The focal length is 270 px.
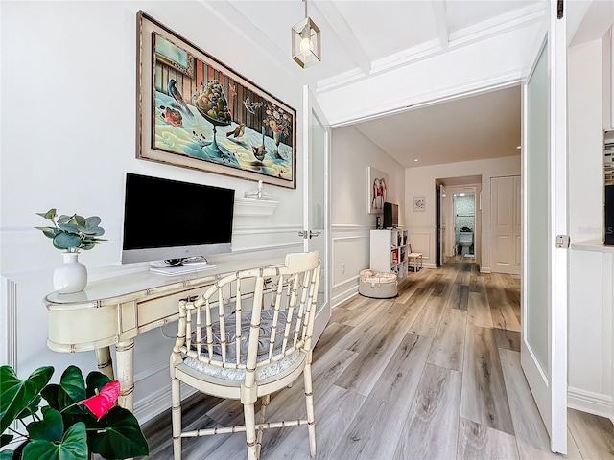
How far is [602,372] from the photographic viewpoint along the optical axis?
57.0 inches

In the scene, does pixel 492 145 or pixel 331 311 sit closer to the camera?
pixel 331 311

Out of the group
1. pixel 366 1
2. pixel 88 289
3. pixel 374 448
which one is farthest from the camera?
pixel 366 1

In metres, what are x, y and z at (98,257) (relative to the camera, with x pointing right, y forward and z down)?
(-0.99, 1.25, 0.13)

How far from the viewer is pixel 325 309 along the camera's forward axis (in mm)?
2602

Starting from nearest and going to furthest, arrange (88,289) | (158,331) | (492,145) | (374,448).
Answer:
(88,289)
(374,448)
(158,331)
(492,145)

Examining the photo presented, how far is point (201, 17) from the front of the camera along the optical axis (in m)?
1.73

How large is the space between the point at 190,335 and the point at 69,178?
34.7 inches

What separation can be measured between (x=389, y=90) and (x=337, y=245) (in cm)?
190

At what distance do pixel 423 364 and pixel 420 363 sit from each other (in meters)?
0.02

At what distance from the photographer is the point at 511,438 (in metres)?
1.30

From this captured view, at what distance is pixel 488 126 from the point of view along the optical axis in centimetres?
384

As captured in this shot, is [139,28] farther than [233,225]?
No

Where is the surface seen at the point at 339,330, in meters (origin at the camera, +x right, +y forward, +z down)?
(0.33, 2.69, 1.02)

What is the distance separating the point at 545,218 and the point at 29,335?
7.99 ft

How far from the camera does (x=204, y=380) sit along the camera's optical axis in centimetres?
103

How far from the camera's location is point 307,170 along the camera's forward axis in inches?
81.8

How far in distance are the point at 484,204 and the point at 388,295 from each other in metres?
3.74

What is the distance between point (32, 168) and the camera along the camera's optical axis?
3.52ft

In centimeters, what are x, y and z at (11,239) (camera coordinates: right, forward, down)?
(-114, 102, 4)

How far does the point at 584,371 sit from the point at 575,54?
182cm

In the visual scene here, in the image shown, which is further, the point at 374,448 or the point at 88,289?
the point at 374,448

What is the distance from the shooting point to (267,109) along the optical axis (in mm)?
2203
